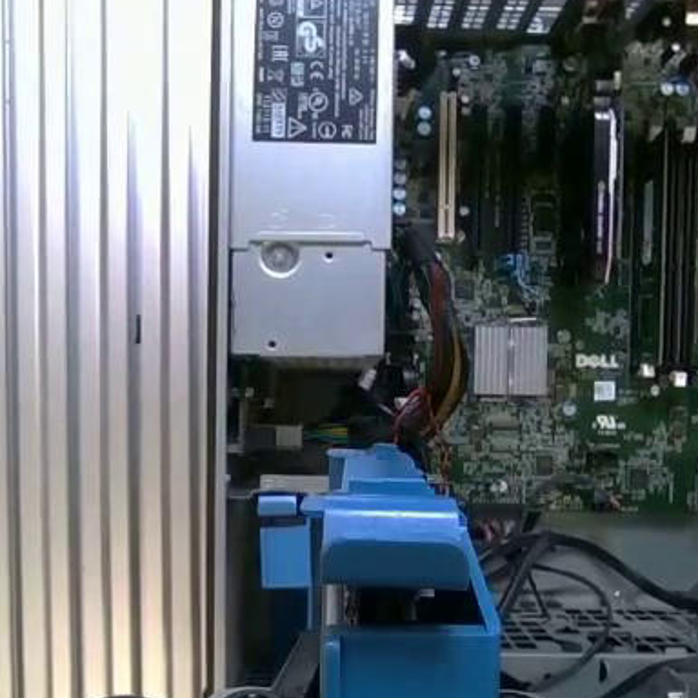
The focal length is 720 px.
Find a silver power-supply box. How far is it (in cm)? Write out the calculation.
Position in the image: (311, 53)
Endpoints: (232, 176), (392, 178)
Size in pixels = √((392 - 232)² + (178 - 176)²) = 160 px
Actual size ≈ 6.4 cm
Depth = focal length · actual size / size in pixels = 720 · 6.4 / 160 = 28.8 cm
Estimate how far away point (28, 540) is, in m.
0.455
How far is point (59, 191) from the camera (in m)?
0.448
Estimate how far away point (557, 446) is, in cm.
43.9
